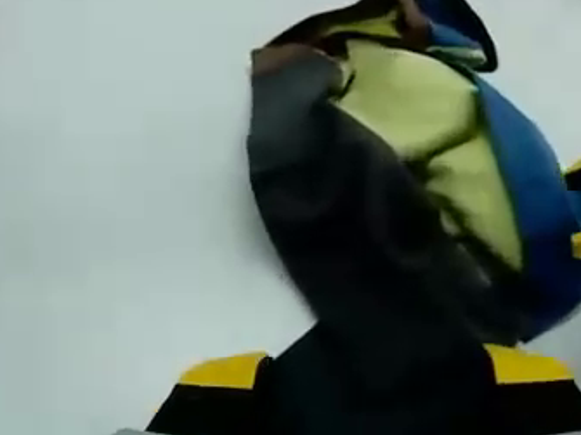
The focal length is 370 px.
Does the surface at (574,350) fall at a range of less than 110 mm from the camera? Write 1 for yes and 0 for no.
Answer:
0
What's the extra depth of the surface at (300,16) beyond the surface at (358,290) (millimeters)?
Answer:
About 184 mm further away.
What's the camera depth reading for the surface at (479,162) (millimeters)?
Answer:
Somewhere near 161 mm.
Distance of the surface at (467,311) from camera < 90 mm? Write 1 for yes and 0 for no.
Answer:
0
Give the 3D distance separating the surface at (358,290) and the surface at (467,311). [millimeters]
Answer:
Close to 49 mm.
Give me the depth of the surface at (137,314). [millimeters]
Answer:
That's 149 mm.
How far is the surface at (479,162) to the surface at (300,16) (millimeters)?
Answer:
Looks like 265 mm.
